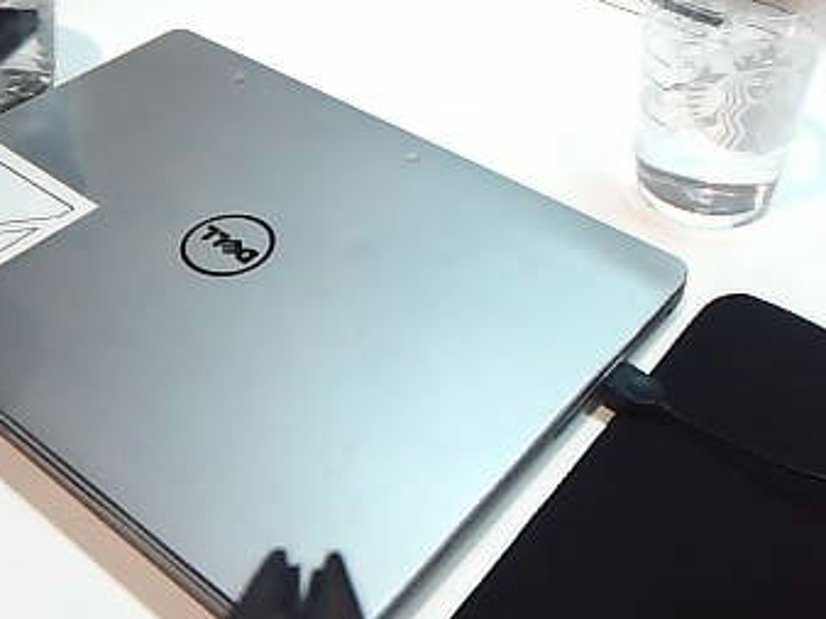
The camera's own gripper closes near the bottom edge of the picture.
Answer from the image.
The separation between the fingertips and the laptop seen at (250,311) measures 0.35m.
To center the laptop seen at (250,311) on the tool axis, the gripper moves 0.06m left and 0.20m down.
